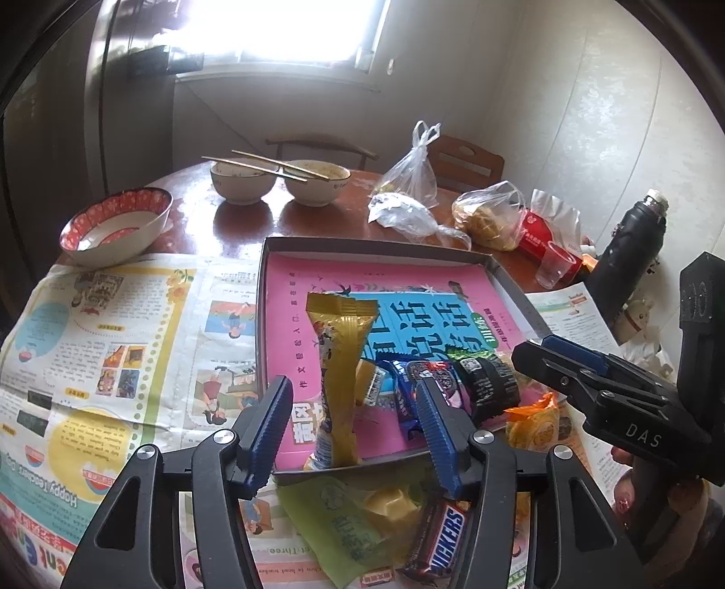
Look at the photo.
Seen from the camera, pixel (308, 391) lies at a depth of 19.6 centimetres.
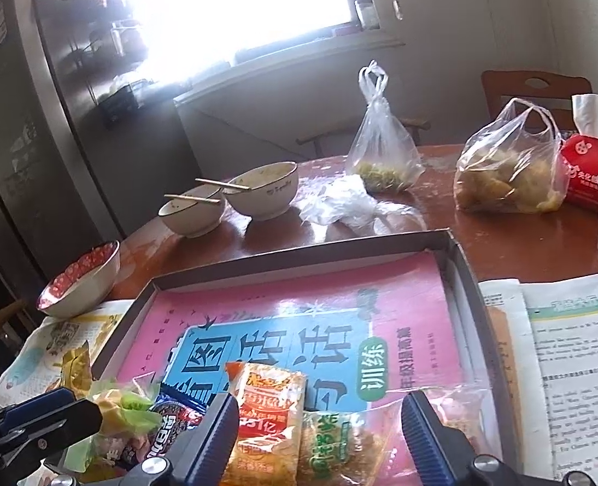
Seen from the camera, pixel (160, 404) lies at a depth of 18.9 centimetres.
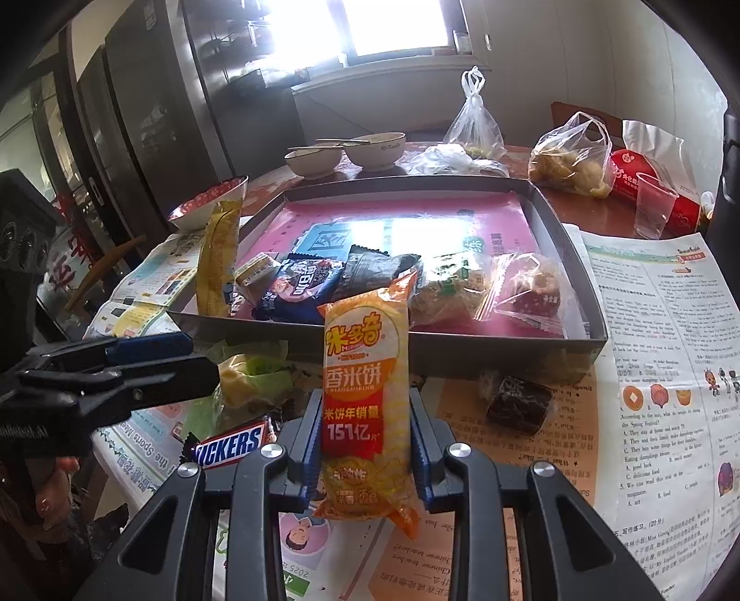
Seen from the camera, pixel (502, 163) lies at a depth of 42.3 centimetres.
